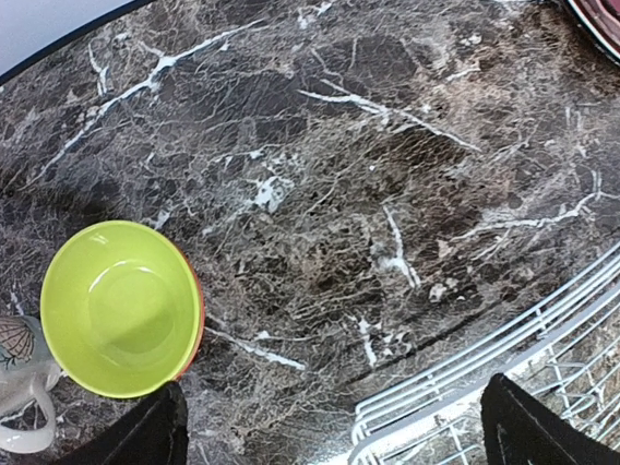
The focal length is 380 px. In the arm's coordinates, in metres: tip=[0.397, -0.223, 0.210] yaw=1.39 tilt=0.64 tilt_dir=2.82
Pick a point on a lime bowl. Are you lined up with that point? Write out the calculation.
Lime bowl: pixel (119, 307)
Spot straight below the gripper: (308, 327)
Gap right in the picture ~ -0.139 m
Gap up in the picture ~ 0.013 m
Picture right, in the arm's axes = (cos(yaw), sin(yaw)) = (cos(1.39), sin(1.39)) = (0.180, 0.984)
Picture up, in the arm's axes = (-sin(yaw), cos(yaw)) = (-0.984, 0.180)
Move = gap right * picture right + gap up * picture up = -0.139 * (0.180, 0.984) + 0.013 * (-0.984, 0.180) = (-0.038, -0.134) m
Goal = tip + move = (0.397, -0.223) + (-0.038, -0.134) = (0.359, -0.357) m
Distance to move = sqrt((-0.038)**2 + (-0.134)**2) = 0.139 m
Lined up (within 0.02 m)? 0.139 >= 0.02, so no
